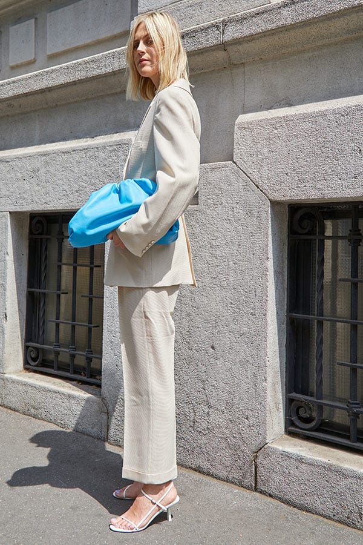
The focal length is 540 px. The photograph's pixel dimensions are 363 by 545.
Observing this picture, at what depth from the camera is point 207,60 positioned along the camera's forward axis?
129 inches

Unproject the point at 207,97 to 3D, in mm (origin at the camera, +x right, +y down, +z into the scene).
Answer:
(163, -1084, 3324)

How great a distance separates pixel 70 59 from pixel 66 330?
7.29 feet

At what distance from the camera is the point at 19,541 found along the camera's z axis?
2.45m

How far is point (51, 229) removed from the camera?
15.2 feet

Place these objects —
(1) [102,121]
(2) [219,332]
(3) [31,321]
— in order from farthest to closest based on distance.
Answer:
(3) [31,321]
(1) [102,121]
(2) [219,332]

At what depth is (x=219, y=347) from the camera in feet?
10.3

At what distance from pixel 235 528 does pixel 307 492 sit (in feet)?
1.48

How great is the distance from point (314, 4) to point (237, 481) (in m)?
2.61

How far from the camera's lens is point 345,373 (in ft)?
9.93

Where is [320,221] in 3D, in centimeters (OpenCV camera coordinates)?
(79, -29, 303)

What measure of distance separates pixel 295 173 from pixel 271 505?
5.80 ft

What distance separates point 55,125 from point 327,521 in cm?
339

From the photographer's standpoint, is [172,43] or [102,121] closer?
[172,43]

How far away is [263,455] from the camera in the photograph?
2.95 m

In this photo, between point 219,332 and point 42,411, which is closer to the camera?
point 219,332

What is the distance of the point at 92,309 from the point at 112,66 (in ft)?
5.99

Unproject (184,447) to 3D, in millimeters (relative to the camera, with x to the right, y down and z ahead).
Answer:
(21, 1081, 3303)

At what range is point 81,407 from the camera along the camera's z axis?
153 inches

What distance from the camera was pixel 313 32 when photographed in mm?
2832

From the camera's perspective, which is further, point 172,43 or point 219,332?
point 219,332

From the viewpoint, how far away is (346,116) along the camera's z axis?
2.68m

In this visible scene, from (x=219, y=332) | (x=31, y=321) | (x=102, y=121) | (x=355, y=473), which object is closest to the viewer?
(x=355, y=473)
